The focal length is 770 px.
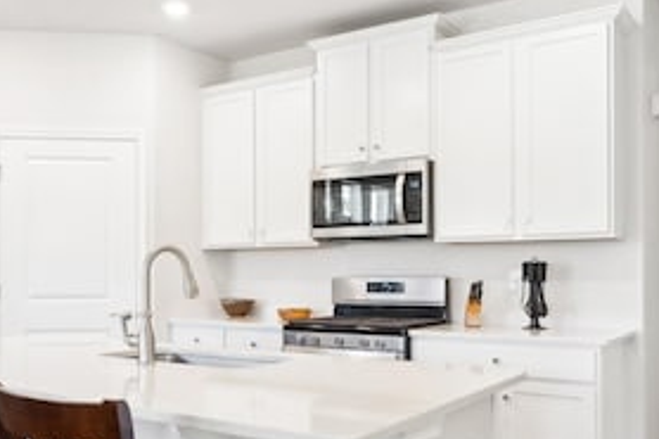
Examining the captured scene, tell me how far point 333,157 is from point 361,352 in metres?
1.20

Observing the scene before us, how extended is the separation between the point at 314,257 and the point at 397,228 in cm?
87

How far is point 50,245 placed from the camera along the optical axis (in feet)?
15.2

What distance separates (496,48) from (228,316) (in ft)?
7.90

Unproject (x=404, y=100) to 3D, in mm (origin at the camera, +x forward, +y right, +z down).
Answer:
(4324, 396, -642)

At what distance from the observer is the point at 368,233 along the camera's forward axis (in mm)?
4401

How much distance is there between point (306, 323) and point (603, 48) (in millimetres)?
2006

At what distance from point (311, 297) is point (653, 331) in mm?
1982

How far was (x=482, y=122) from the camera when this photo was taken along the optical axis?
4108 mm

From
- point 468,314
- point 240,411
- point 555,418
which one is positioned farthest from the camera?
point 468,314

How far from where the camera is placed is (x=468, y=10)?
14.7 feet

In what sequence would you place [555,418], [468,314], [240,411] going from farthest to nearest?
[468,314], [555,418], [240,411]

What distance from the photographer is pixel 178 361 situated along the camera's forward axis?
2.69m

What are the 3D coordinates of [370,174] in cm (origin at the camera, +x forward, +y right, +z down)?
(442, 22, -25)

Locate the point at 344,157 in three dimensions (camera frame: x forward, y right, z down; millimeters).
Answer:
(4515, 78, -351)

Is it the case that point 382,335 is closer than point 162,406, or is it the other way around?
point 162,406

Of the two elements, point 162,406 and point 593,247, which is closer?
point 162,406

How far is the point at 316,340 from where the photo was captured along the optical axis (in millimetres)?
4158

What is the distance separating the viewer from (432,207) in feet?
13.9

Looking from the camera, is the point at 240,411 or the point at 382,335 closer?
the point at 240,411

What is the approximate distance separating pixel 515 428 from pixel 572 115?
152cm

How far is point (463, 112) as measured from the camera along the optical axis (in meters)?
4.16

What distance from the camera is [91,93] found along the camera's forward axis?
4771mm
